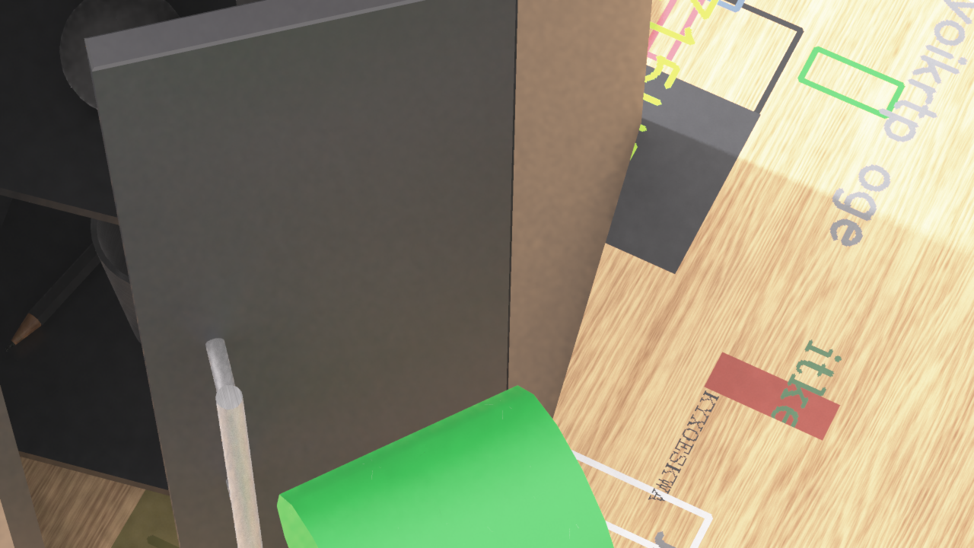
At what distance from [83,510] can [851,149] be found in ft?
1.498

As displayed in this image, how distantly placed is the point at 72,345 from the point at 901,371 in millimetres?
434

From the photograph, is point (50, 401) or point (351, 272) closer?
point (351, 272)

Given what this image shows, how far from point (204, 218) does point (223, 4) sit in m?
0.267

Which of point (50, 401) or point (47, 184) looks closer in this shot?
point (47, 184)

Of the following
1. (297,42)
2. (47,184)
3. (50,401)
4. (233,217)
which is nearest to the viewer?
(297,42)

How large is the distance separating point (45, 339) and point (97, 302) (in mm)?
34

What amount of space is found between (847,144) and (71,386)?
437 millimetres

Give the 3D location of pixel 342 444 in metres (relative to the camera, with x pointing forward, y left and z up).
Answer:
(1.587, 0.064, -0.075)

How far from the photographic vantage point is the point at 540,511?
50.54 inches

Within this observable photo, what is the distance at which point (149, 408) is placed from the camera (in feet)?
6.094

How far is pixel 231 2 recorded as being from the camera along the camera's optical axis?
63.65 inches

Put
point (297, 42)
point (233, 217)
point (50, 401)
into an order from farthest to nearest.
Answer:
1. point (50, 401)
2. point (233, 217)
3. point (297, 42)

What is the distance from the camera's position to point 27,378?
6.118 feet

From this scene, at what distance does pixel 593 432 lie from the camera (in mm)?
1861

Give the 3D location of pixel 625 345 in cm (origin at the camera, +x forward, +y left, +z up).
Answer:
(188.3, -7.3, -3.7)

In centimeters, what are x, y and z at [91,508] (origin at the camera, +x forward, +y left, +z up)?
(184.0, 20.3, -12.0)

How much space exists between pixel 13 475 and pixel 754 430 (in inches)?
17.54

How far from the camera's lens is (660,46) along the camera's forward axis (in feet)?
6.446

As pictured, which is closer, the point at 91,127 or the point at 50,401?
the point at 91,127

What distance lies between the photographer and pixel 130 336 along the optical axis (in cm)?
187.6

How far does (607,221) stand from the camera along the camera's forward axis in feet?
6.205

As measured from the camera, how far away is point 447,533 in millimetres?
1276
